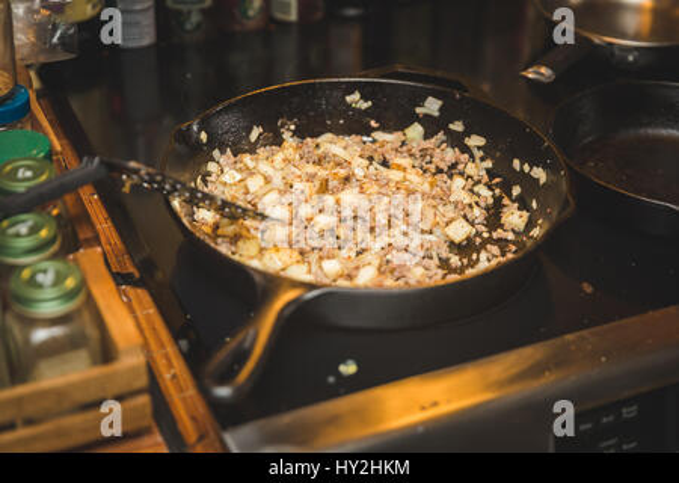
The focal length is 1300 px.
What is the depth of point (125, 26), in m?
1.234
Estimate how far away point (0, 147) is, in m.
0.904
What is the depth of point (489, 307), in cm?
92.0
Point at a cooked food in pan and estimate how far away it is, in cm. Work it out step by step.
Location: (365, 210)
Edges: (193, 210), (528, 213)
Apparent size = sqrt((528 - 193)^2 + (213 - 210)^2) = 335 px
True size: about 26.0 cm
Depth = focal length * true size / apparent size = 1300 * 26.0 / 335 = 100.9 cm
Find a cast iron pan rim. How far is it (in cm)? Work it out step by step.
Location: (338, 289)
Edges: (160, 165), (574, 204)
Apparent size = sqrt((574 - 160)^2 + (204 - 165)^2) = 416 px
True size: about 29.5 cm
Depth = focal length * true size / apparent size = 1300 * 29.5 / 416 = 92.2 cm
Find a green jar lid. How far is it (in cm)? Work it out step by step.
Location: (47, 289)
Edges: (9, 295), (83, 284)
Apparent size = sqrt((83 - 9)^2 + (295 - 284)^2) = 75 px
True size: about 4.6 cm
Depth = focal length * true size / apparent size = 1300 * 4.6 / 75 = 79.7 cm
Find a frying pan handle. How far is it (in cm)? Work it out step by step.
Location: (426, 77)
Edges: (359, 73), (485, 92)
Apparent size = sqrt((485 - 359)^2 + (92 - 73)^2) = 127 px
True size: about 11.1 cm
Depth = focal length * true size / apparent size = 1300 * 11.1 / 127 = 113.6 cm
